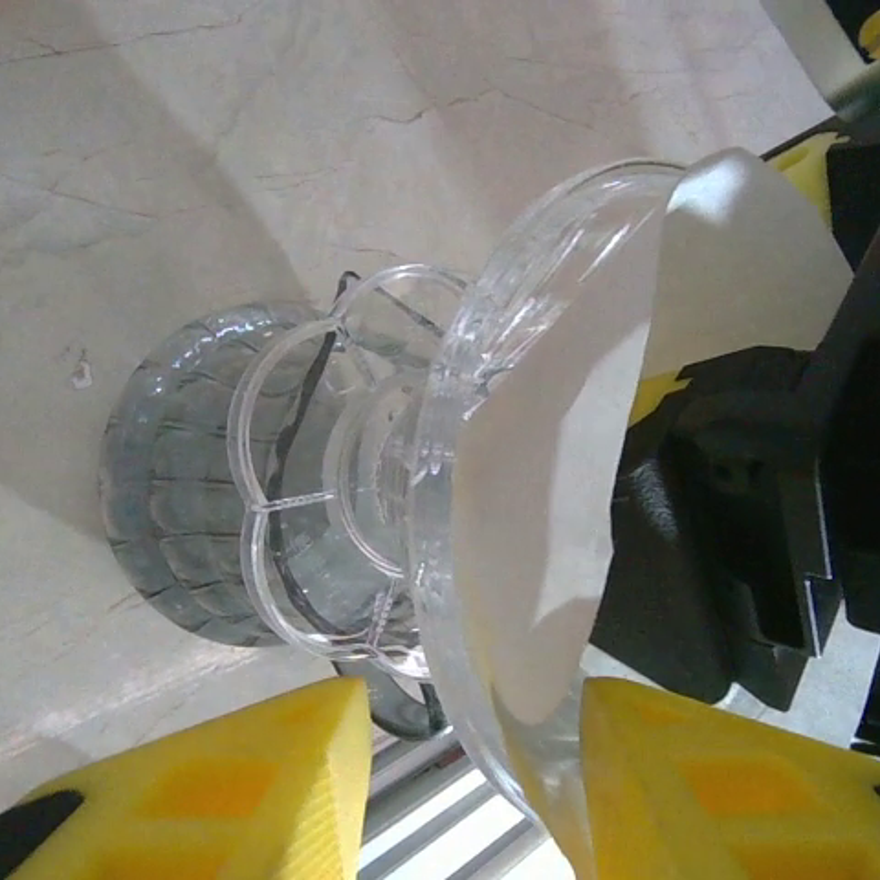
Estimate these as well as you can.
- The dripper at (x=499, y=312): does the gripper go up or down in its camera picture to point straight at it?
- up
- How far ahead along the tool axis is the dripper at (x=499, y=312) from the TCP? Round it.
- 0.02m
